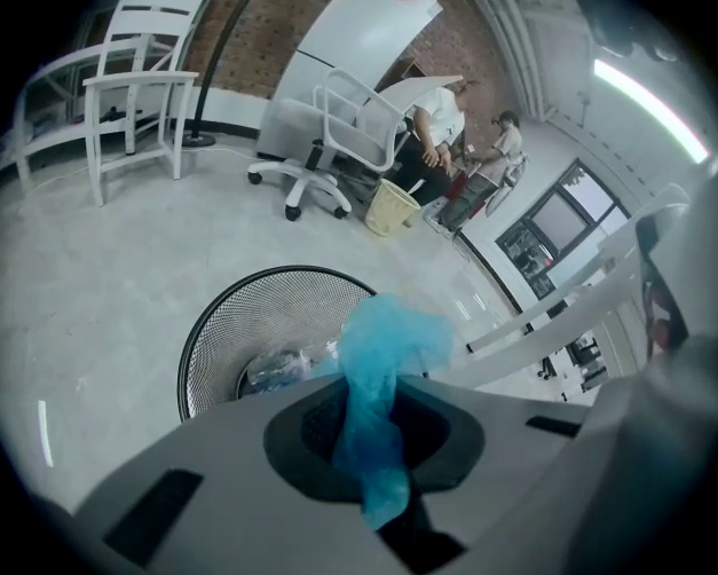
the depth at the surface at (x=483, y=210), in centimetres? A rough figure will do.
Approximately 241 cm.
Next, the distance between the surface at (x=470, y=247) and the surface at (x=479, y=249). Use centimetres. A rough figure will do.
Approximately 17 cm.
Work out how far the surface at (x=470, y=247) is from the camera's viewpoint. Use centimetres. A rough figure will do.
Approximately 266 cm.
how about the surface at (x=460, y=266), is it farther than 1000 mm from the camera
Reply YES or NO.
YES.
